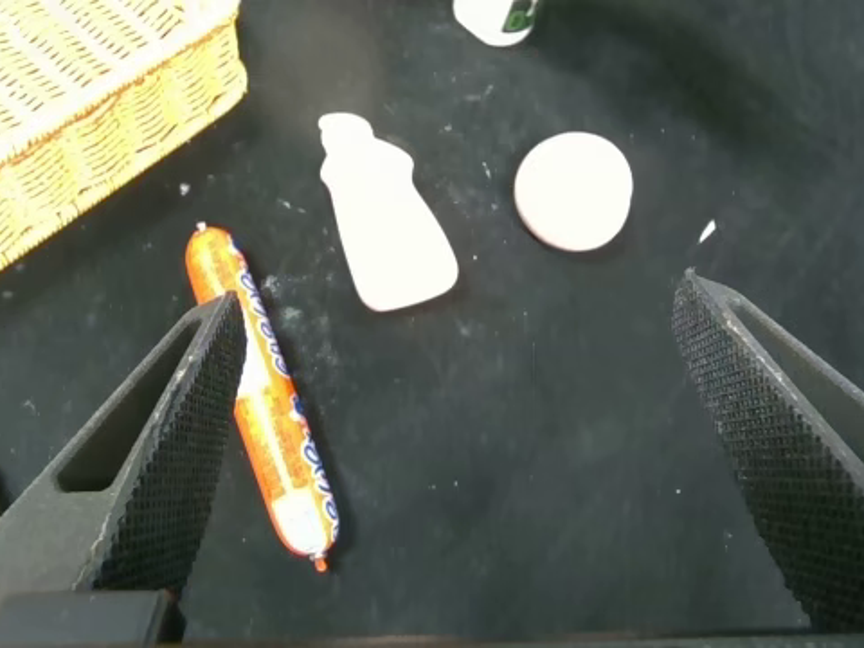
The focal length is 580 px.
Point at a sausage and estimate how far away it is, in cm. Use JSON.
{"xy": [260, 405], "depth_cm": 26.2}
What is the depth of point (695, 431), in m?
0.319
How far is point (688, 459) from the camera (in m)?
0.312
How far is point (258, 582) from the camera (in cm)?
25.8
